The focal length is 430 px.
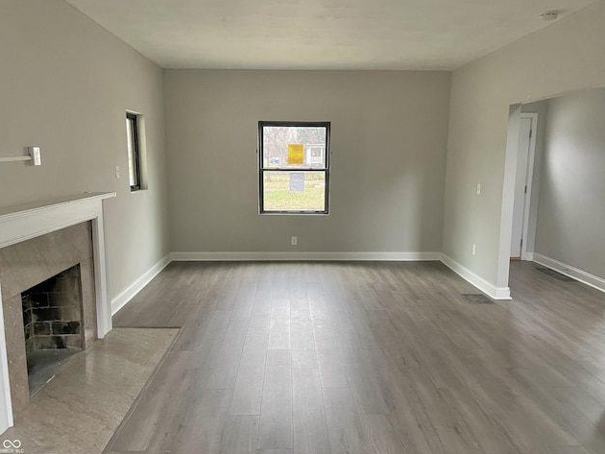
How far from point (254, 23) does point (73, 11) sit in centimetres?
141

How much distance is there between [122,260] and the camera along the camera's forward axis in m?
4.41

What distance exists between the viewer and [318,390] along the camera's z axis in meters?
2.83

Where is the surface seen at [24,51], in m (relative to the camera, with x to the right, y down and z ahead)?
(-1.74, -1.10, 2.72)

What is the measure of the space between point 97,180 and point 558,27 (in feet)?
13.5

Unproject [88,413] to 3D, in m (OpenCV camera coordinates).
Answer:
(-1.26, 1.10, 2.56)

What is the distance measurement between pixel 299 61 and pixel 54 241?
3.64m

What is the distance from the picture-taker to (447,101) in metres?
6.07

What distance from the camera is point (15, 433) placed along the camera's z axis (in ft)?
7.70

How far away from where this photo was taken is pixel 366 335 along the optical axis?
3.70m

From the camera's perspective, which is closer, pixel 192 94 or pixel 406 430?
pixel 406 430

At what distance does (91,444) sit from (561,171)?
19.8ft

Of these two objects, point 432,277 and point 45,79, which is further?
point 432,277

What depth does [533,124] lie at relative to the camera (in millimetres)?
6048

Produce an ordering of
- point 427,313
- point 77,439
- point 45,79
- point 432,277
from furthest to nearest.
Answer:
point 432,277 → point 427,313 → point 45,79 → point 77,439

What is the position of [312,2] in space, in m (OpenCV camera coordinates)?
(0.07, -1.65, 3.19)

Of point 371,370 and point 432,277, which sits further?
point 432,277

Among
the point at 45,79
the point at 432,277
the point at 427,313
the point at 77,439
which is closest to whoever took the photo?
the point at 77,439

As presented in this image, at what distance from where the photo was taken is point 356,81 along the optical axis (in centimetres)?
597

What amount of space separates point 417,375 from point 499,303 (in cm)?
199

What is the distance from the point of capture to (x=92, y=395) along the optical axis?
2.74 metres

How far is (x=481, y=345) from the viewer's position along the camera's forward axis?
3.54m

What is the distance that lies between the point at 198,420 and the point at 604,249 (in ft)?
15.9
